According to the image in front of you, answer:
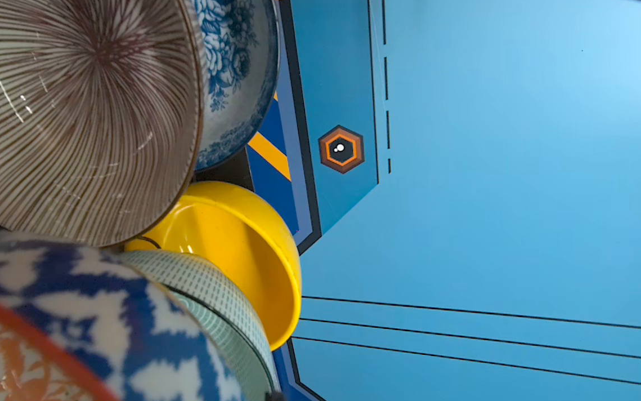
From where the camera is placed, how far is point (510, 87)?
33.2 centimetres

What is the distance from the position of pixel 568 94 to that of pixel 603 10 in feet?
0.182

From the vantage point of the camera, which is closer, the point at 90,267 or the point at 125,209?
the point at 90,267

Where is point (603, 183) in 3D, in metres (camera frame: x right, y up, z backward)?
(0.227, 0.014, -0.357)

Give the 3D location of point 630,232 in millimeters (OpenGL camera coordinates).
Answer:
(257, -25, -373)

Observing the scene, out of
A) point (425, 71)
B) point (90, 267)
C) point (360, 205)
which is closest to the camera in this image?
point (90, 267)

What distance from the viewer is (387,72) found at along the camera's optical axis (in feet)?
1.117

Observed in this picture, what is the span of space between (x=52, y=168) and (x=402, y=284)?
0.380 meters

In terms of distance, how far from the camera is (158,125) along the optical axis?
0.141 metres

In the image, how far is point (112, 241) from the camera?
0.124 meters

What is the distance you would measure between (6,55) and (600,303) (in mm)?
497

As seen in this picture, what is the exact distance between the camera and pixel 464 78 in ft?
1.092

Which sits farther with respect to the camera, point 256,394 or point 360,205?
point 360,205

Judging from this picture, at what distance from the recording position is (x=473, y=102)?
0.342 meters

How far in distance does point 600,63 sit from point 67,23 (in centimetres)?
35.1

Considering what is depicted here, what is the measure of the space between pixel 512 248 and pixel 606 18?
0.191 meters

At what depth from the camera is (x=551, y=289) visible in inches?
16.33

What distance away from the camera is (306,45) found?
339 millimetres

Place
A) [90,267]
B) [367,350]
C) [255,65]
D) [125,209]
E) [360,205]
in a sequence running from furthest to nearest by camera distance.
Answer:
1. [367,350]
2. [360,205]
3. [255,65]
4. [125,209]
5. [90,267]

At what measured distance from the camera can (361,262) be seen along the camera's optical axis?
44.4 centimetres

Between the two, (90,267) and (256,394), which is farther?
(256,394)

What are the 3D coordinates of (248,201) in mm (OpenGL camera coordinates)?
(-41, 0, -205)

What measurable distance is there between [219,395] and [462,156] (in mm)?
341
